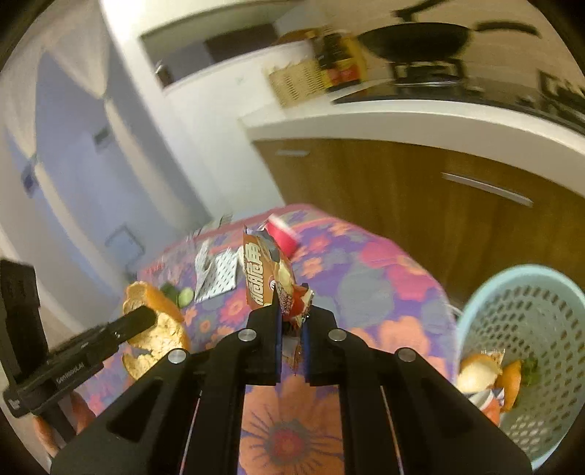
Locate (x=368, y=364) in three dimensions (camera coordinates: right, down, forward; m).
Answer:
(0.025, 0.042, 0.062)

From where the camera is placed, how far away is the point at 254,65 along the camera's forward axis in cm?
61.0

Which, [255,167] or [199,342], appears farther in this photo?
[255,167]

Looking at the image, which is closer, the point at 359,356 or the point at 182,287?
the point at 359,356

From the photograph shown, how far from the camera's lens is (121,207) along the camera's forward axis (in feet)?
5.224

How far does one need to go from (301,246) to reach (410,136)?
22.4 cm

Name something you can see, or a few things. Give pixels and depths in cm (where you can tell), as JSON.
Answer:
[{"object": "pale-blue perforated plastic basket", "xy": [540, 311]}, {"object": "crinkled orange foil snack bag", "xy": [266, 274]}, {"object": "floral-clothed counter", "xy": [384, 277], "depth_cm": 20.6}]

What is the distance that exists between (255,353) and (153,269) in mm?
432

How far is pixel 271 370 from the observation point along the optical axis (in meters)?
0.067

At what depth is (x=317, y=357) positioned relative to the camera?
72 millimetres

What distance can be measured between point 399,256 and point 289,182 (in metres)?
0.552

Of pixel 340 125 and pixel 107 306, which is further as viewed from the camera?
pixel 107 306

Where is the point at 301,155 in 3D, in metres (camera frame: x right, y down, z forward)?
(0.027, -0.214, 0.560)

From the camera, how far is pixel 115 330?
121 millimetres

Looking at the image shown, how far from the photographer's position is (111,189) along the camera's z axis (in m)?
1.468

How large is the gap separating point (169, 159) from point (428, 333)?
1073mm

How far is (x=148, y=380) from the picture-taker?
51 mm

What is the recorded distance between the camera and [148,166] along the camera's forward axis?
820 millimetres
